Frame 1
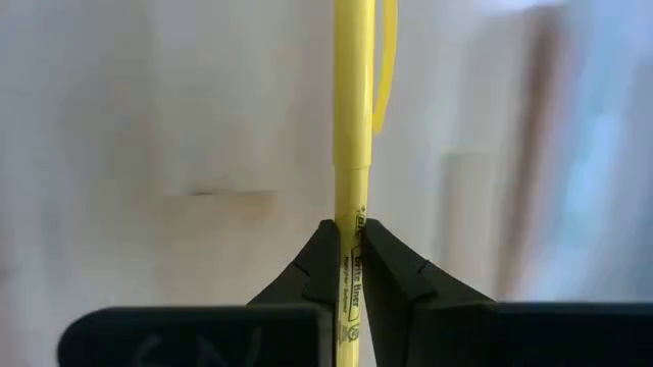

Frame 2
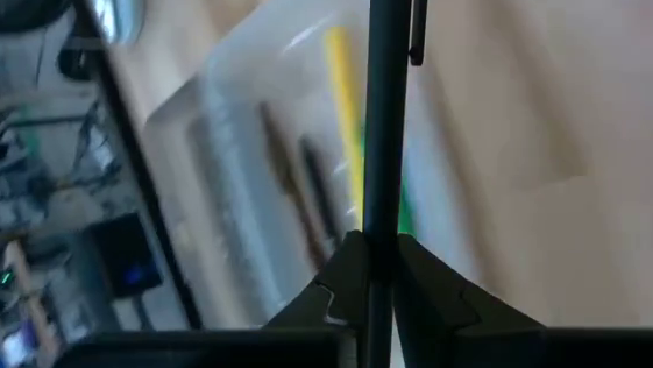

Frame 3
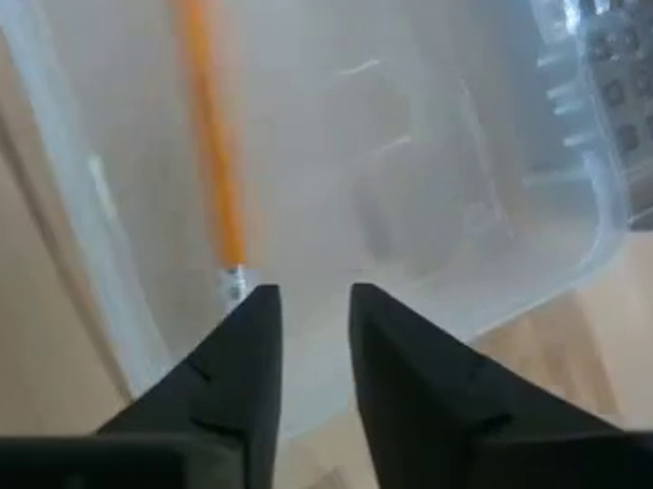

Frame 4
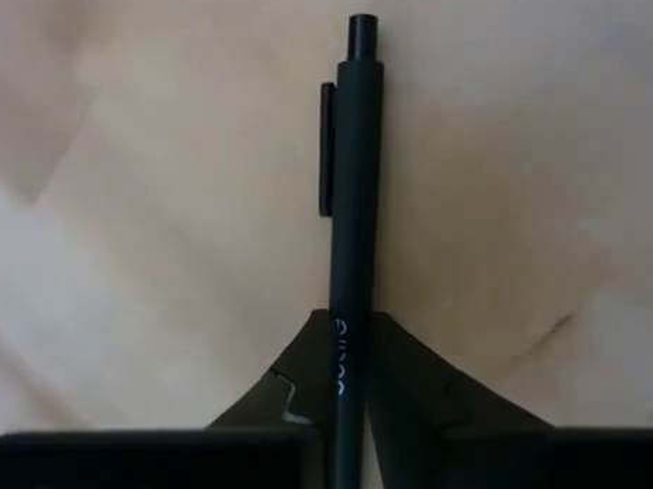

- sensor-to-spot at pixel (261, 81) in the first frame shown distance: 13.3 cm
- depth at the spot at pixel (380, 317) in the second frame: 9.5 cm
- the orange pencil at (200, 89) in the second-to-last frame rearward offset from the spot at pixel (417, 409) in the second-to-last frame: 7.3 cm
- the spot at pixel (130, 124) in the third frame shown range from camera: 14.1 cm
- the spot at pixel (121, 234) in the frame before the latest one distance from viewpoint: 14.0 cm
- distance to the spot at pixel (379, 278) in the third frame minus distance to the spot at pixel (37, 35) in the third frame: 3.9 cm
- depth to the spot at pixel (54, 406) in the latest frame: 13.6 cm
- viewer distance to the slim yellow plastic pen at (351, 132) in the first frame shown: 9.4 cm
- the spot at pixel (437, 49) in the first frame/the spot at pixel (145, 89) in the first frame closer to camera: the spot at pixel (145, 89) in the first frame
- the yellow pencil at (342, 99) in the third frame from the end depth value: 19.9 cm
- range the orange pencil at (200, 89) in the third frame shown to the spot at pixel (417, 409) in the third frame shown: 10.5 cm
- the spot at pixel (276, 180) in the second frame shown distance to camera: 25.2 cm
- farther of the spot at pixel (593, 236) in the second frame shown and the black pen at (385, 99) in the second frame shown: the spot at pixel (593, 236) in the second frame shown
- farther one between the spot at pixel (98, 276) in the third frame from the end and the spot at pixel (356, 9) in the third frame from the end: the spot at pixel (98, 276) in the third frame from the end
